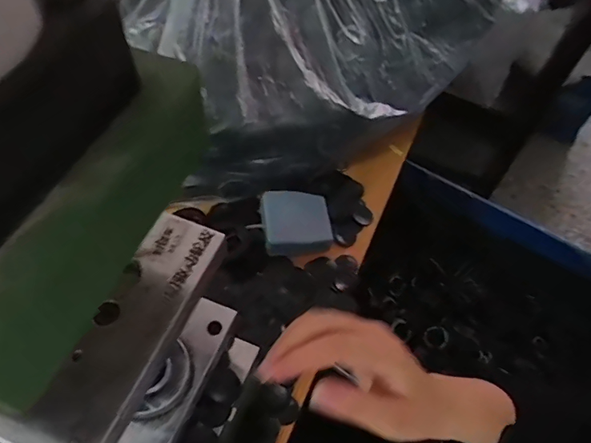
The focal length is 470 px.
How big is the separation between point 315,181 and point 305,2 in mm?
230

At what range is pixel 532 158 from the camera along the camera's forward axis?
1.337 metres

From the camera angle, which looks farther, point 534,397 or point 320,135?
point 534,397

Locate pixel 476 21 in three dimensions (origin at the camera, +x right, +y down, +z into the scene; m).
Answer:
(0.263, -0.291, 0.679)

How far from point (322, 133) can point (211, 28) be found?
0.180 meters

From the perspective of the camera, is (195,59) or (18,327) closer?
(18,327)

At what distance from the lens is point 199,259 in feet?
0.888

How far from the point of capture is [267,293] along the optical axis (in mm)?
532

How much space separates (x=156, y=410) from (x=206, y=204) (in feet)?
1.106

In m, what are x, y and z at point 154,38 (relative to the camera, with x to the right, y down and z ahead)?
(-0.163, -0.212, 0.541)

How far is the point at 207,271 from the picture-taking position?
0.271 metres

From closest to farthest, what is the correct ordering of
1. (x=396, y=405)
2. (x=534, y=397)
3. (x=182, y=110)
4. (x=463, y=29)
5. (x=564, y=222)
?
1. (x=182, y=110)
2. (x=396, y=405)
3. (x=463, y=29)
4. (x=534, y=397)
5. (x=564, y=222)

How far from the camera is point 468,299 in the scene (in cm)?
95.0

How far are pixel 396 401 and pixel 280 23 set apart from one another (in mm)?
473

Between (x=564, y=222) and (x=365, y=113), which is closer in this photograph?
(x=365, y=113)

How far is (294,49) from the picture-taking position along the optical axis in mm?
579

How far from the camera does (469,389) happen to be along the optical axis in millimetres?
348

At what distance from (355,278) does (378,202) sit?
11.9 cm

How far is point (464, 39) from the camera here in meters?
0.677

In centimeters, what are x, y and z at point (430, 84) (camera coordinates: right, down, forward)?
(18.7, -19.0, 64.9)

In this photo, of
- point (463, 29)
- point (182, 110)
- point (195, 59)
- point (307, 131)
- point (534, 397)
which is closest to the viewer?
point (182, 110)

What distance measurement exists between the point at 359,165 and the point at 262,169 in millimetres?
147

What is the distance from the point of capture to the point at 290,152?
582 mm
